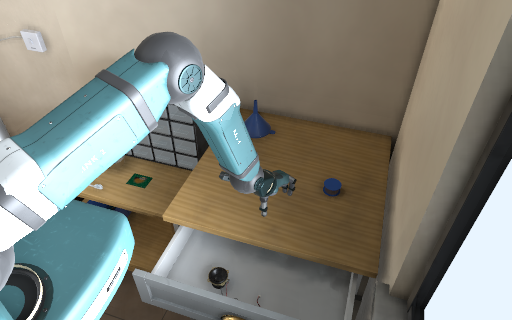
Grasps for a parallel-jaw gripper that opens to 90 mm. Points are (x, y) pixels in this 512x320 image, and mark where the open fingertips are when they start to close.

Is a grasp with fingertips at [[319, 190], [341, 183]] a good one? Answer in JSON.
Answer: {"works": true}

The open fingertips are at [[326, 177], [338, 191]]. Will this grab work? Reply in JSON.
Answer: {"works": false, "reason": "finger_hits_object"}

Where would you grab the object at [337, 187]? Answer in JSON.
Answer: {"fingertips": [[320, 186], [343, 191]]}

